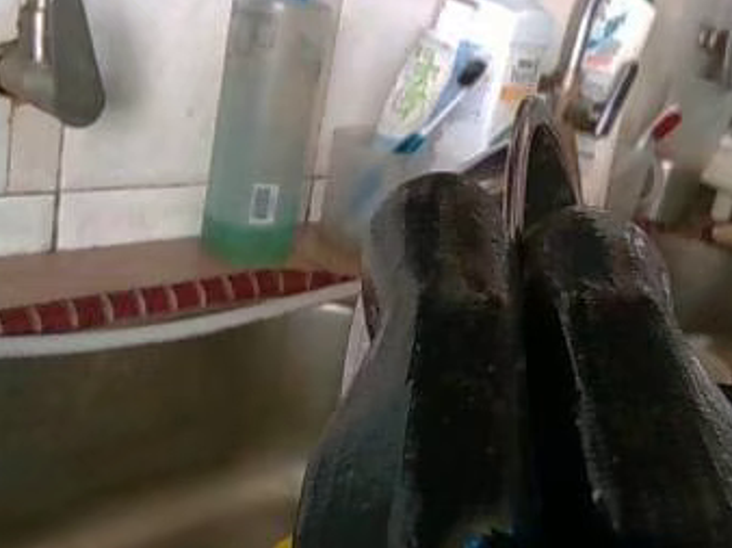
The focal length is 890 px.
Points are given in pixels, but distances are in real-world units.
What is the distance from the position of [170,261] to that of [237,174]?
0.07 m

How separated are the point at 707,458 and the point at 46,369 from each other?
0.44 m

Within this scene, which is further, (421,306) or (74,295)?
(74,295)

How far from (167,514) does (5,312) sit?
16.1 cm

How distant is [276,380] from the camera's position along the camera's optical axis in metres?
0.56

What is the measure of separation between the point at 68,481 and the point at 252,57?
0.851 feet

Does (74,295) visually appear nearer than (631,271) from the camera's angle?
No

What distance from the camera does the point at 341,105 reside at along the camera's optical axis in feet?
2.15

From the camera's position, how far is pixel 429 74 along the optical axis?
605 millimetres

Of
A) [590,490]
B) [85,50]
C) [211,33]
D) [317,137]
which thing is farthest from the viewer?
[317,137]

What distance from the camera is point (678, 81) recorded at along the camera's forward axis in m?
0.90

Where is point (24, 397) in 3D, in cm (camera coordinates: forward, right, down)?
(45.8, -16.8, 6.0)

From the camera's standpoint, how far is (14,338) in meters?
0.44

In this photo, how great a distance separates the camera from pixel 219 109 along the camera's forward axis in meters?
0.55

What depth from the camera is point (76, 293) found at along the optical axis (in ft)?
1.64

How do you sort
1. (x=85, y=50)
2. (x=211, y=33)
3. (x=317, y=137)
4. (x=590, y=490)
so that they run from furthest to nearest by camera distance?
1. (x=317, y=137)
2. (x=211, y=33)
3. (x=85, y=50)
4. (x=590, y=490)

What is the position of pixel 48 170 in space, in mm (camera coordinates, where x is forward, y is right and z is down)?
(520, -182, -61)

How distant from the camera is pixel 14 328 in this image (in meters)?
0.46

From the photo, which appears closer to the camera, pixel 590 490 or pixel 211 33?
pixel 590 490

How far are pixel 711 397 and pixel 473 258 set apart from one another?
0.03 meters

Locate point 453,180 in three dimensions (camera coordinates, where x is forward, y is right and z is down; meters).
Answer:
(0.099, 0.010, -0.011)

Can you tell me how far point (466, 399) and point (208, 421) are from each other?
1.639 ft

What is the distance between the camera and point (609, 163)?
830mm
